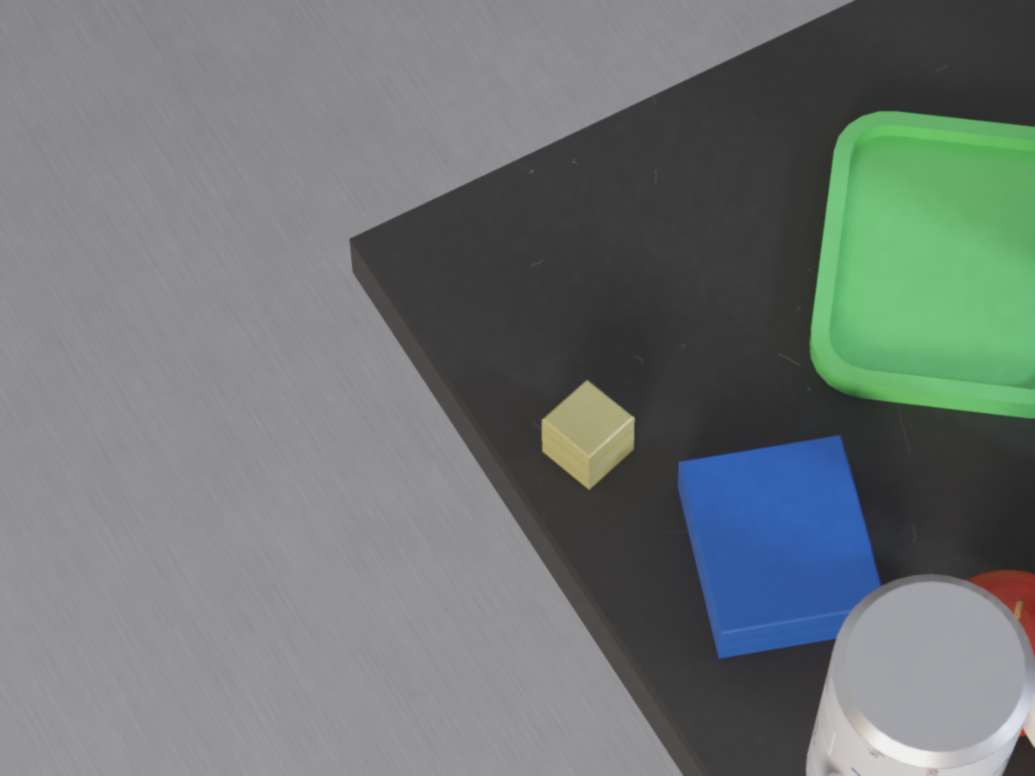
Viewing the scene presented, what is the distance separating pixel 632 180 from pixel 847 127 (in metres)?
0.096

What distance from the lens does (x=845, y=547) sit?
143.3 centimetres

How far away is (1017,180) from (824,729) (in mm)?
418

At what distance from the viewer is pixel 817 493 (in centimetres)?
144.6

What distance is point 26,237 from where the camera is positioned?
261.9 centimetres

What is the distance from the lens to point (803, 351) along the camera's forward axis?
4.947 ft

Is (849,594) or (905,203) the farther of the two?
(905,203)

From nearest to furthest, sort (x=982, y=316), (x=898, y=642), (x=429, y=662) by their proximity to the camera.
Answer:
1. (x=898, y=642)
2. (x=982, y=316)
3. (x=429, y=662)

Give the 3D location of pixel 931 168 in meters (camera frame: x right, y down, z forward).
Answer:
(0.179, -0.095, 1.553)

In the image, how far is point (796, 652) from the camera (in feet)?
4.702

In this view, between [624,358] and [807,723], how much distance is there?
184 millimetres

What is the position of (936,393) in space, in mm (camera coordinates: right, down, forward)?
(172, 2, 1484)

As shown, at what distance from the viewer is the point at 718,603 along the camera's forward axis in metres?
1.420

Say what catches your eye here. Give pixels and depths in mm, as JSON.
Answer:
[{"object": "can", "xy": [924, 684], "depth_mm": 1159}, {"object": "block", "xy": [587, 434], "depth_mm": 1457}]

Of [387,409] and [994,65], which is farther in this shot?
[387,409]

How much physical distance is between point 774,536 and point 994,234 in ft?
0.617

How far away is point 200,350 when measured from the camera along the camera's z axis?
2.565 m

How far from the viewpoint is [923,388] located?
1.485 metres
